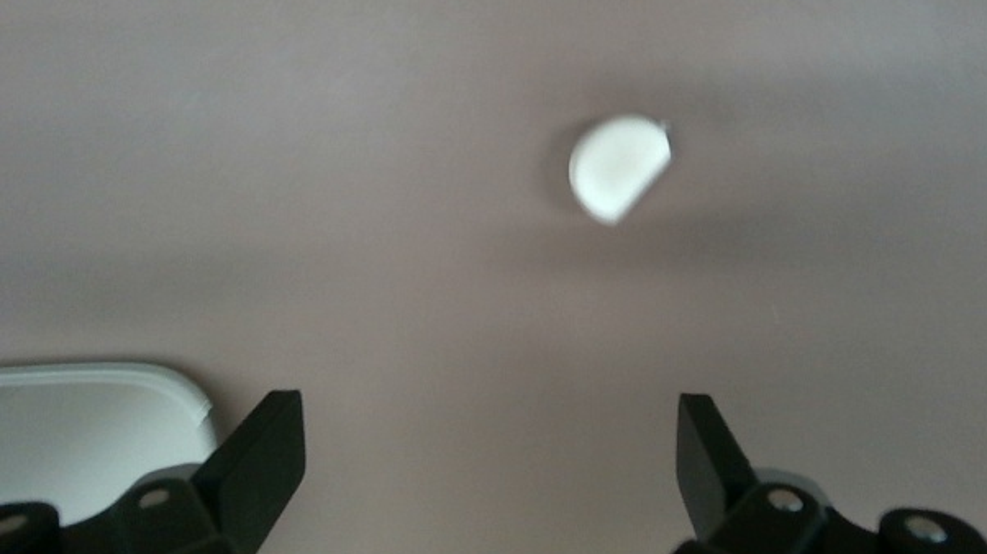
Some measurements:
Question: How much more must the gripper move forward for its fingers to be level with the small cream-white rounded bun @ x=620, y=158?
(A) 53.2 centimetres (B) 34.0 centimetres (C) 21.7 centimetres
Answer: C

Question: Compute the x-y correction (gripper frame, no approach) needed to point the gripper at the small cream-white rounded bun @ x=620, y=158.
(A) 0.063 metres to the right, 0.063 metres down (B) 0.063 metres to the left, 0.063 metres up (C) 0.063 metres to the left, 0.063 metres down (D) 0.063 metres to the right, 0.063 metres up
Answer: D

